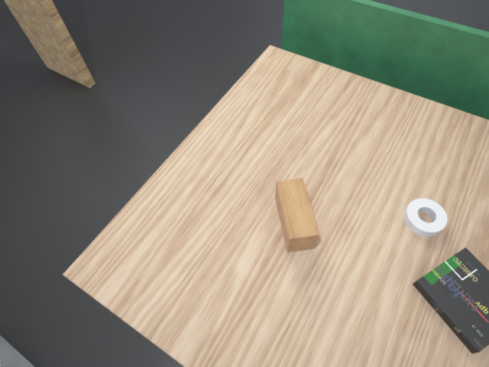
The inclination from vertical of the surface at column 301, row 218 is 90°.
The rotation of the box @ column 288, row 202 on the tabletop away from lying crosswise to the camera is 82°.
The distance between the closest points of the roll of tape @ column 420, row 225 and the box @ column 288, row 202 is 17 cm.
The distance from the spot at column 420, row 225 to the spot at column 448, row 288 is 11 cm.
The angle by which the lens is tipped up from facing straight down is 33°.
